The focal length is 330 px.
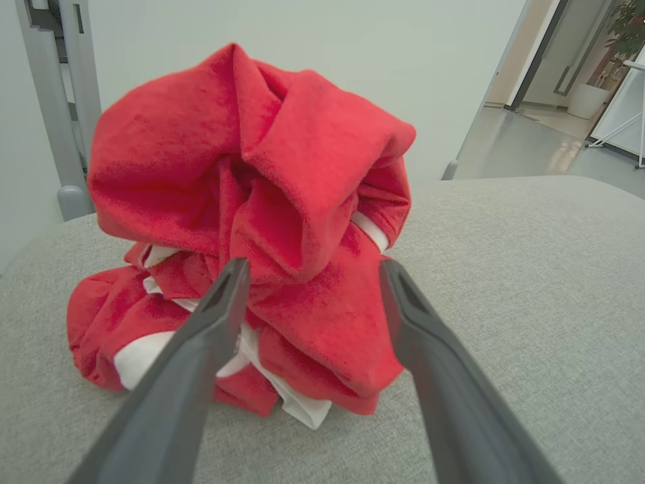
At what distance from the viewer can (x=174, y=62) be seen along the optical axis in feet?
1.64

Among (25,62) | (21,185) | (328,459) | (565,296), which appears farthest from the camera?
(21,185)

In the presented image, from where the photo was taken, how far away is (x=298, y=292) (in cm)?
13.3

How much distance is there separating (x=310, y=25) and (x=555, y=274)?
1.795 feet

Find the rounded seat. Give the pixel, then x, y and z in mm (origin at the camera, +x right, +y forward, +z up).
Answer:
(545, 302), at (198, 298, -53)

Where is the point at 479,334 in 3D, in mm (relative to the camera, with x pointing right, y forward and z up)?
(116, 249, -69)

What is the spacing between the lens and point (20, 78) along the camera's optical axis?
1.348ft

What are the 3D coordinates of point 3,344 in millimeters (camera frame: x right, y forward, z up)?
(-209, 197, -67)

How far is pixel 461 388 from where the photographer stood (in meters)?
0.07

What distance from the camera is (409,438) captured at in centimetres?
17.9

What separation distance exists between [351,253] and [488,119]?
11.394 feet

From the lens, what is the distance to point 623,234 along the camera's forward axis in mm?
474

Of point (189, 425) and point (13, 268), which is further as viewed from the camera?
point (13, 268)

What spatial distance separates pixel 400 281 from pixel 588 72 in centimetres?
512.6

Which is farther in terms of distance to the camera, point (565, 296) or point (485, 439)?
point (565, 296)

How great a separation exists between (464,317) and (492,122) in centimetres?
331.3

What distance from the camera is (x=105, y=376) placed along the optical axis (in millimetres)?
146

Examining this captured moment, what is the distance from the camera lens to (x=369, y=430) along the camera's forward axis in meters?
0.18
